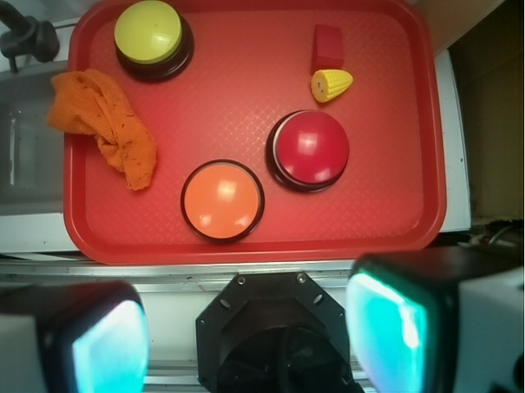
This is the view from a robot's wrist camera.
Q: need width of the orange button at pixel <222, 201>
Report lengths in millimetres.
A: About 79 mm across.
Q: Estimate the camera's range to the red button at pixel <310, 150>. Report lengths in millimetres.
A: It's 257 mm away.
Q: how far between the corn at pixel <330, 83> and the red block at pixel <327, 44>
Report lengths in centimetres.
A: It's about 5.1 cm.
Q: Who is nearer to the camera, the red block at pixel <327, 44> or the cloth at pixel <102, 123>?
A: The cloth.
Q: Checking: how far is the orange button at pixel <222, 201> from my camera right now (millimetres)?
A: Roughly 254 mm.
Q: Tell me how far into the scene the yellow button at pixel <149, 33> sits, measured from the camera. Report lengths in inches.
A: I'd estimate 10.3 in.
